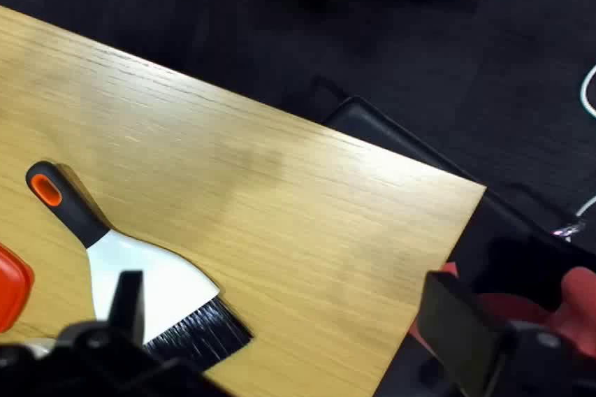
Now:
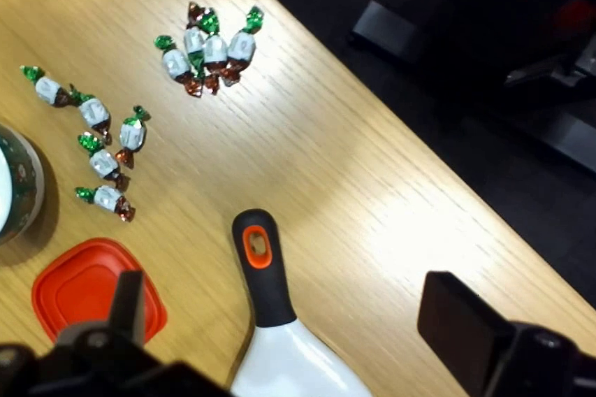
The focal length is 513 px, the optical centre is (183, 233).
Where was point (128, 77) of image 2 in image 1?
out of view
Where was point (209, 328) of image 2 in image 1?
[65, 266]
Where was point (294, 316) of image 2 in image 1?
[107, 229]
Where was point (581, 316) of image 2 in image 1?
[310, 135]
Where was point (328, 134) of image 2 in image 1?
[68, 83]
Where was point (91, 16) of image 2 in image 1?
out of view
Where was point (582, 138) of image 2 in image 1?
out of view
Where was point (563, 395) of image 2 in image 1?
on the gripper
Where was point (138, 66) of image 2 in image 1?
out of view
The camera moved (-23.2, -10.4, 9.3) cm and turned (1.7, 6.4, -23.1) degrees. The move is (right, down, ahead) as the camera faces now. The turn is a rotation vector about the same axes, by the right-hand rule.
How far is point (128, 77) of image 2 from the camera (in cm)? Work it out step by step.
Same point in image 1: out of view, so can't triangulate
Depth ~ 46.0 cm
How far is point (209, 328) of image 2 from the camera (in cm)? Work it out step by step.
Same point in image 1: (65, 266)
Lens distortion: small
Without the rotation = (65, 266) rotated by (-1.7, -6.4, 23.1) degrees = (-3, 220)
Disparity in x = -3 - 209 = -212 px
Pixels from centre = -3 - 183 = -186 px
Depth = (focal length * move right - pixels from centre * move ahead) / disparity = (513 * (-23.2) - (-186) * 9.3) / (-212) = (-11901.6 - (-1729.8)) / (-212) = -10171.8 / (-212) = 48.0 cm
